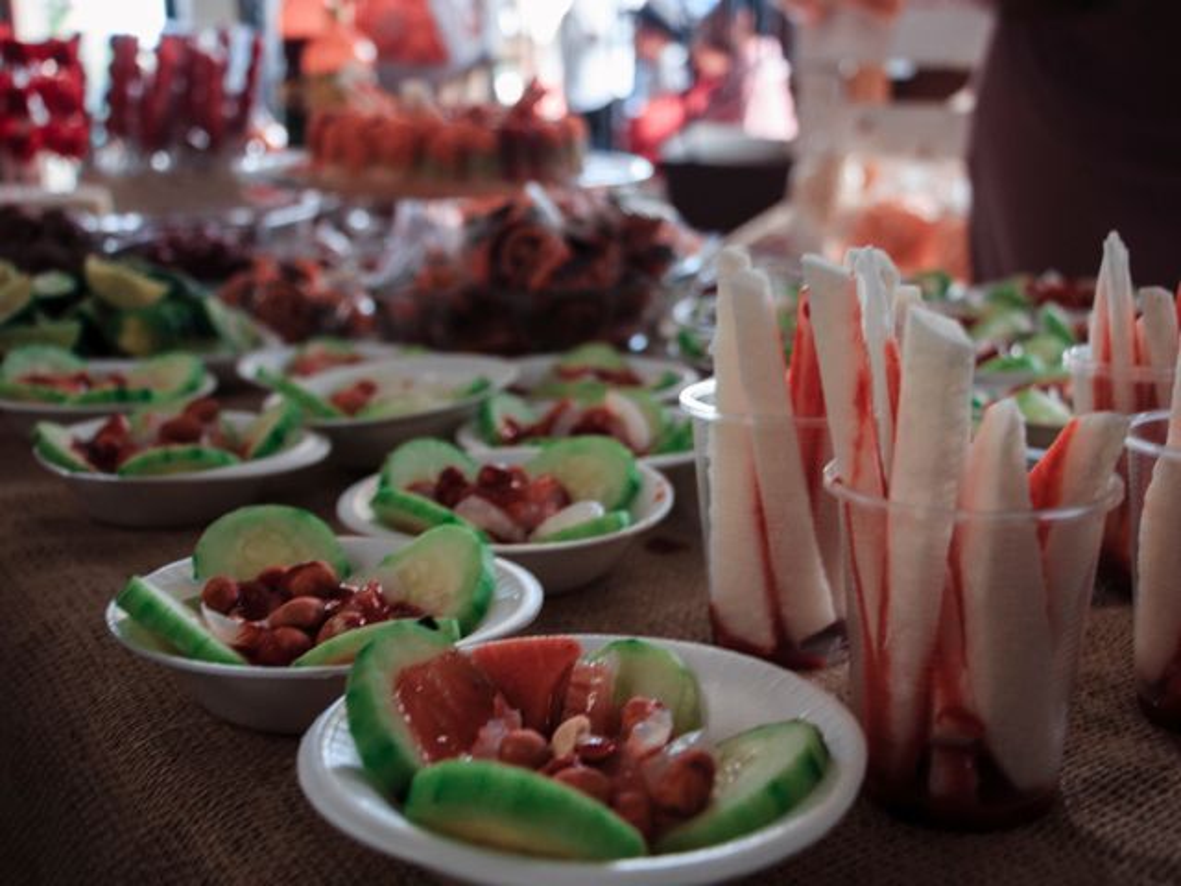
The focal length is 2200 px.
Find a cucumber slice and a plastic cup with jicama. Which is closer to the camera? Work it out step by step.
Cucumber slice: at (517, 813), depth ~ 58.6 cm
Plastic cup with jicama: at (954, 563), depth ~ 66.1 cm
Depths: 58.6 < 66.1
Closer to the camera: cucumber slice
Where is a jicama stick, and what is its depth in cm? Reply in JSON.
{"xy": [923, 490], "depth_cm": 65.4}
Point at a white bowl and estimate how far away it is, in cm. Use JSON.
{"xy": [314, 682], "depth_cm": 71.5}
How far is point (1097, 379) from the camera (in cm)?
84.0
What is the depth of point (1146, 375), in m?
0.823
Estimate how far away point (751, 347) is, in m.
0.749
